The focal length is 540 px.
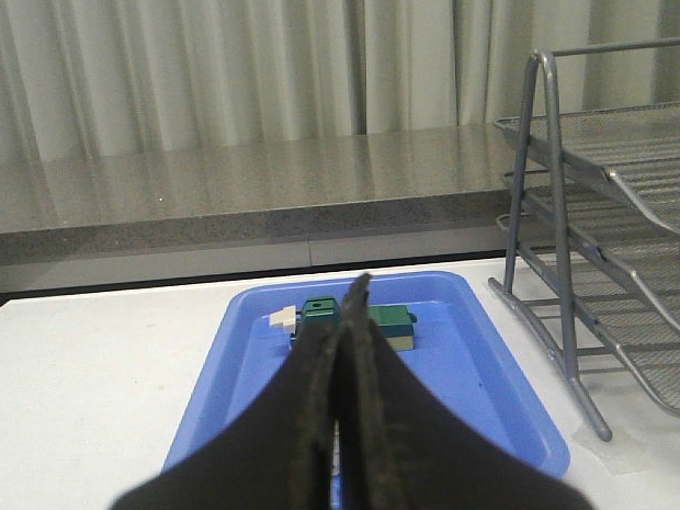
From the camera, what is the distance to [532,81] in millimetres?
449

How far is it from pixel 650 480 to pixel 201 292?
0.520 m

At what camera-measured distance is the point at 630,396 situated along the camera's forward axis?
43.5cm

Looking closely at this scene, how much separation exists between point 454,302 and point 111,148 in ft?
3.198

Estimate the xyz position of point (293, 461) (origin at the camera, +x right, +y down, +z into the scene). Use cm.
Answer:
(-0.6, 2.6, 7.0)

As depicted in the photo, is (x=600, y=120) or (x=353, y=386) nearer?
(x=353, y=386)

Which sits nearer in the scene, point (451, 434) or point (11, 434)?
point (451, 434)

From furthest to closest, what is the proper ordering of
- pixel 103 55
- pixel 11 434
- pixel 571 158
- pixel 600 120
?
pixel 103 55, pixel 600 120, pixel 11 434, pixel 571 158

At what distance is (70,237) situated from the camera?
707mm

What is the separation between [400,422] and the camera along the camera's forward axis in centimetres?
7.7

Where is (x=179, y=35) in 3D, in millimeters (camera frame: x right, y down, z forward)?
(-360, -492, 1191)

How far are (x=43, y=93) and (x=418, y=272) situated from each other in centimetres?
100.9

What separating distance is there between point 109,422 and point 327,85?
3.102ft

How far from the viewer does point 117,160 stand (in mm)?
1187

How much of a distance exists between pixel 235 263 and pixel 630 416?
492 millimetres

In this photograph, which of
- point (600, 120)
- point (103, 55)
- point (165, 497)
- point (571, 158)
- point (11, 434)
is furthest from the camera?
point (103, 55)

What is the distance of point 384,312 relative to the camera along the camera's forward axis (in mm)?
535

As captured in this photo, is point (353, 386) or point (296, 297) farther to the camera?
point (296, 297)

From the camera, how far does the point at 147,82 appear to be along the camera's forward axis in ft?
3.971

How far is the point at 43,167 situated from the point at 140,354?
80.4 cm

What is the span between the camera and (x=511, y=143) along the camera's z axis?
1.866 feet

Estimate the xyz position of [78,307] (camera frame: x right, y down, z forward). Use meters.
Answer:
(-0.331, 0.066, 0.687)

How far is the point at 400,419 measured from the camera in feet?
0.257
